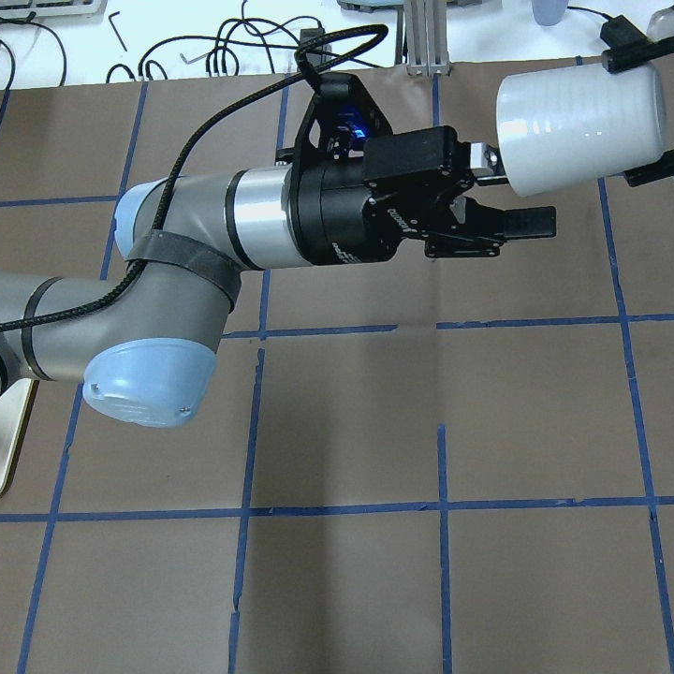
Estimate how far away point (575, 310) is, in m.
0.884
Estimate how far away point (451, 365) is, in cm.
86.1
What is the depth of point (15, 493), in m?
0.823
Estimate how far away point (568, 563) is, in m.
0.750
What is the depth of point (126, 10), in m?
1.297
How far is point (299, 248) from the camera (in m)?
0.464
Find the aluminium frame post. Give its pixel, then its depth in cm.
(427, 25), 97.9 cm
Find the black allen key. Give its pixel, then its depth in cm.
(110, 18), 129.0 cm
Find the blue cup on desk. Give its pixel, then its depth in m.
(548, 13), 1.190 m
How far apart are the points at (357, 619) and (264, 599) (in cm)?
10.9
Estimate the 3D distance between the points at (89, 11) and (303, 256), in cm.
116.6
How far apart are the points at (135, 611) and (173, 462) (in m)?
0.174
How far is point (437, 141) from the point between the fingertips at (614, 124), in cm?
10.2
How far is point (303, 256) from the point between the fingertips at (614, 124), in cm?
22.6
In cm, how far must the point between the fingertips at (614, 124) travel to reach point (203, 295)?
29.1
